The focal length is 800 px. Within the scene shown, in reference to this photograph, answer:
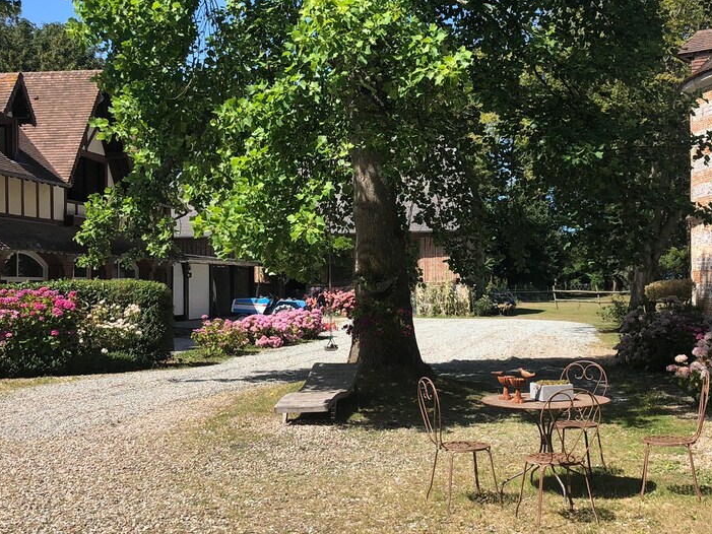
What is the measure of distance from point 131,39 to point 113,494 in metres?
6.39

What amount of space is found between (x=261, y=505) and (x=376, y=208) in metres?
6.82

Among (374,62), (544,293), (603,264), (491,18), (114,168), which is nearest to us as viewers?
(374,62)

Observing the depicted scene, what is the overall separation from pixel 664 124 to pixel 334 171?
7.00 metres

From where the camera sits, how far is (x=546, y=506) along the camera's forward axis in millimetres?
7293

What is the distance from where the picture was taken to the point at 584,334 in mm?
27679

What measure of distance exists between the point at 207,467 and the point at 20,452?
271cm

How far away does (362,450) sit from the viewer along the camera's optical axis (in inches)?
390

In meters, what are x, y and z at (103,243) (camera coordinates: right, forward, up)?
(-5.07, 16.65, 0.49)

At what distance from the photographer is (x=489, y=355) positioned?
2086cm

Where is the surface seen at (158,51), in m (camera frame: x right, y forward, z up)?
(-2.74, 11.48, 3.03)

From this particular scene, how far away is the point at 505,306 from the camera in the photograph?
139 feet

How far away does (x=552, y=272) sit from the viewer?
56438mm

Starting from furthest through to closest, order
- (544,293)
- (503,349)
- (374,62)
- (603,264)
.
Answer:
(544,293) > (503,349) > (603,264) > (374,62)

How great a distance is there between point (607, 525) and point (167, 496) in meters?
4.18

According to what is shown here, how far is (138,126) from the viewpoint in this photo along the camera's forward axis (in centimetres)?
1228

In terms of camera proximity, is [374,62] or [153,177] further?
[153,177]

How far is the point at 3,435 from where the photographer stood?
11.4 meters

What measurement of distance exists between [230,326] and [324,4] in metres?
14.9

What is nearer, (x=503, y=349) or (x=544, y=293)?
(x=503, y=349)

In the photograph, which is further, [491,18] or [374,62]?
[491,18]

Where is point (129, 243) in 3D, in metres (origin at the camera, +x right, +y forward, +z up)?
(-7.79, 28.51, 0.83)

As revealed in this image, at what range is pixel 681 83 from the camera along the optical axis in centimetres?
2365
